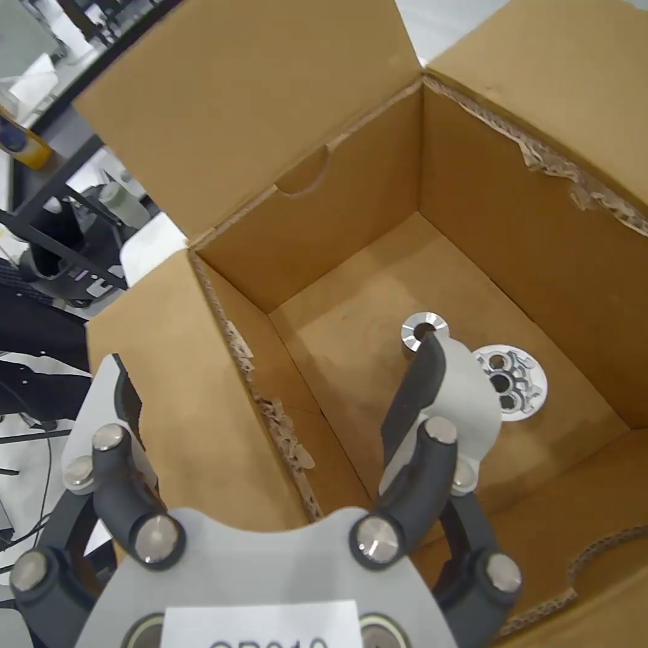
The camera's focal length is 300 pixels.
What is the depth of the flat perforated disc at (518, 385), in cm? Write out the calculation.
True size ≈ 5.4 cm
Edge pixels: (500, 344), (532, 415)
Size in the image = √((532 - 500)² + (415 - 344)²) = 78 px
Depth = focal length × true size / size in the image = 300 × 5.4 / 78 = 20.8 cm
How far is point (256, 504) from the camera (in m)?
0.16
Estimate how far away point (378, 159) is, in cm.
25.7
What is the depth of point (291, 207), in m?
0.26
